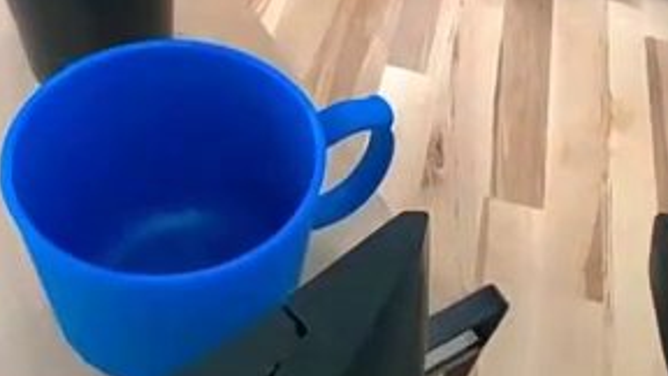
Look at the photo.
Of the surface at [560, 353] and the surface at [3, 302], the one sitting further away is the surface at [560, 353].
Seen from the camera, the surface at [182, 203] lies at a depth of 295 millimeters.
The real-world distance between the surface at [446, 237] and the surface at [182, 203] is approximately 237 millimeters.
The distance from the camera to the surface at [465, 217] exceeds that to the surface at [402, 367] by 418 millimeters.
The Euclidean distance from the surface at [465, 217] to the surface at [560, 353] measures 109 millimeters.
The distance of the surface at [402, 367] from the surface at [3, 302] is about 239 millimeters.
Relative to the camera, the surface at [564, 179] sits at a depth of 530 millimeters.
